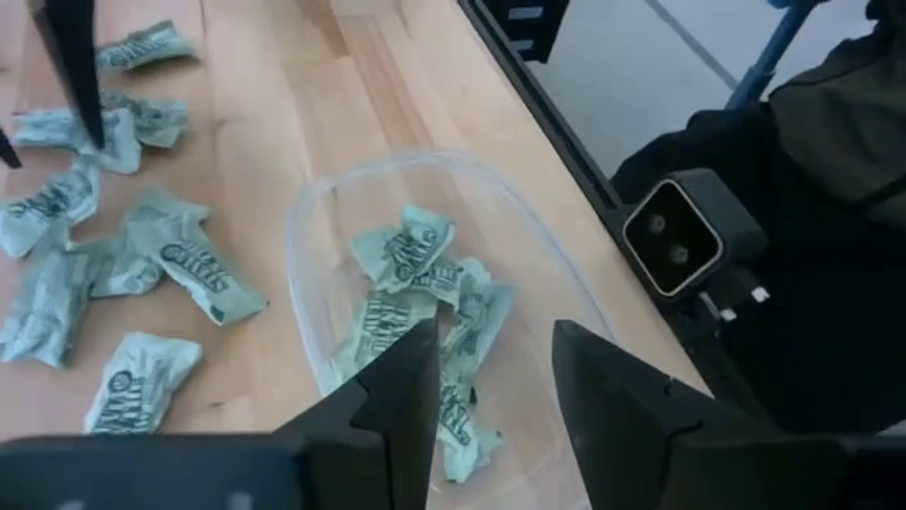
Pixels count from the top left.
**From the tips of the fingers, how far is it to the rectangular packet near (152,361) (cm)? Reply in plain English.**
It's 13.9 cm.

